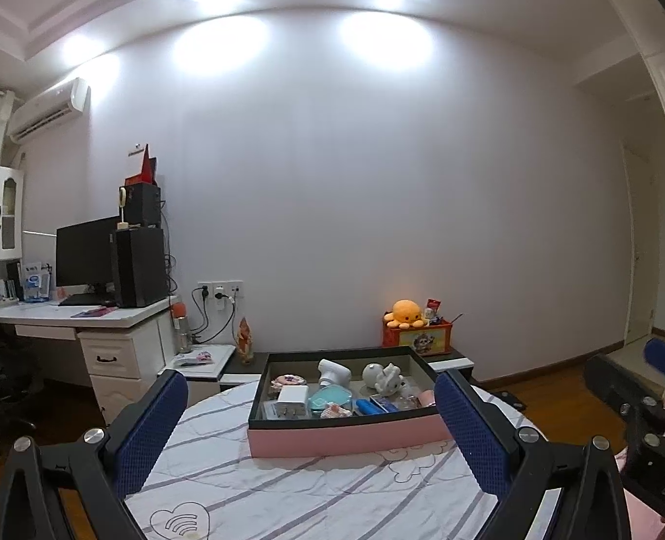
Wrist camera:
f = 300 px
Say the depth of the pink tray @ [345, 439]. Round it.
Approximately 0.33m.
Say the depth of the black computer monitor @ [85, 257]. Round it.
Approximately 1.24m.
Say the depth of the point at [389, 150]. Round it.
Approximately 1.55m.
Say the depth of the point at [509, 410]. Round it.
Approximately 0.38m.
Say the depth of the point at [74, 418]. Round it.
Approximately 1.17m.
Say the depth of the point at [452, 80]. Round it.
Approximately 1.56m.
